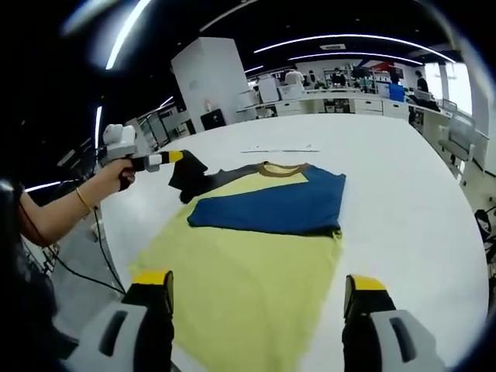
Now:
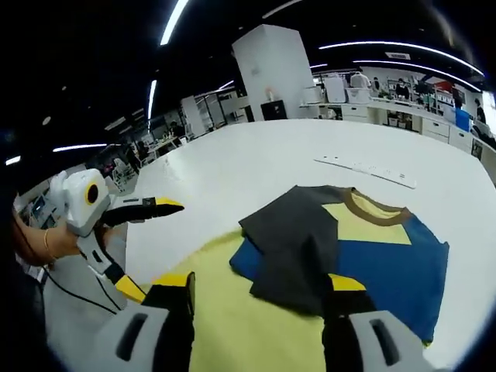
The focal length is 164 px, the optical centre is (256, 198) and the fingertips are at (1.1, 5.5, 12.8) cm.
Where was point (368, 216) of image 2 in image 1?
[275, 174]
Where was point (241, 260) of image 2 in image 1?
[194, 217]
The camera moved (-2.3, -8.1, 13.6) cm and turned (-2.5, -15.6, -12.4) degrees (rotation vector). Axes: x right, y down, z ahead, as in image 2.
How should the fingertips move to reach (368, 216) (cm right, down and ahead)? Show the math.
In image 1: (275, 174)
Lens distortion: too large to triangulate
Depth ~ 22.3 cm
Right of the camera ~ 18.4 cm
Down from the camera ~ 2.9 cm
Offset = (right, down, depth) - fingertips = (18.4, 2.9, 22.3) - (1.1, 5.5, 12.8) = (17.3, -2.6, 9.5) cm
Between the fingers? no
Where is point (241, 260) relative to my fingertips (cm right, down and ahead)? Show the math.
In image 1: (194, 217)
Lens distortion: small
With the camera's turn undone = (194, 217) rotated by (2.5, 15.6, 12.4) degrees = (239, 201)
Disparity in y = 201 - 260 = -59 px
Pixels from centre = 201 - 198 = 3 px
Depth = (focal length * move down - pixels from centre * move ahead) / disparity = (164 * (-8.1) - 3 * 13.6) / (-59) = (-1328.4 - 40.8) / (-59) = -1369.2 / (-59) = 23.2 cm
Right of the camera ~ -2.2 cm
Down from the camera ~ 9.1 cm
Offset = (right, down, depth) - fingertips = (-2.2, 9.1, 23.2) - (1.1, 5.5, 12.8) = (-3.3, 3.6, 10.4) cm
Between the fingers? no
